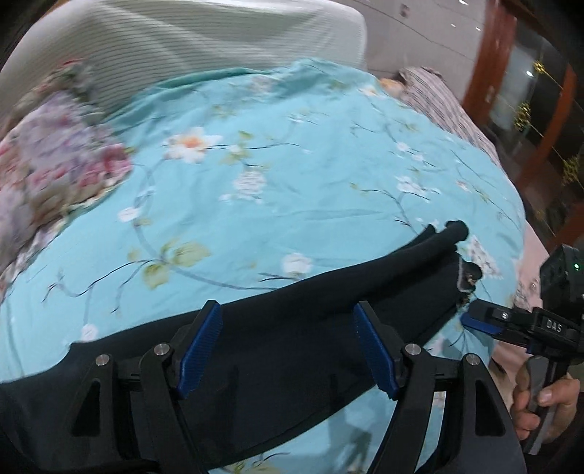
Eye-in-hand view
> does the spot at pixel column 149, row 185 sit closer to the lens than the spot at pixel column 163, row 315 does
No.
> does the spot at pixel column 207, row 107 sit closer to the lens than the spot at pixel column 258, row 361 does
No.
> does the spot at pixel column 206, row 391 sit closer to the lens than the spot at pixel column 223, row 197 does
Yes.
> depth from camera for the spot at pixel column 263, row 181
About 30.5 centimetres.
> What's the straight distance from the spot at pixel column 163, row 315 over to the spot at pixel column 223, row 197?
About 16.9 centimetres.
